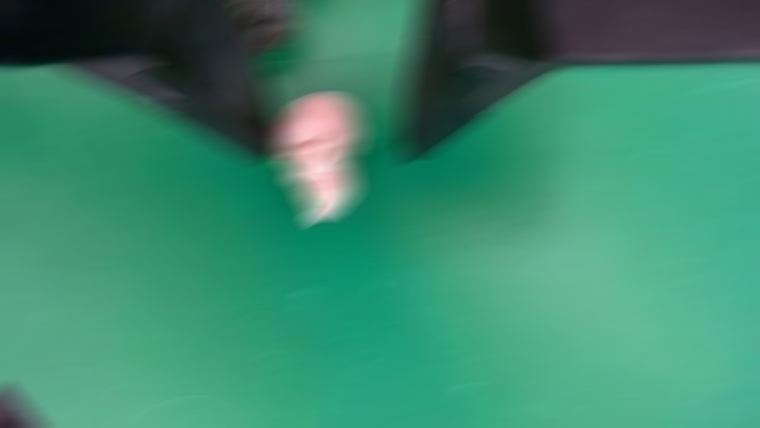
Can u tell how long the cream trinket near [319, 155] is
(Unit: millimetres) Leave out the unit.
31
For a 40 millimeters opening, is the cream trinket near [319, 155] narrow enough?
yes
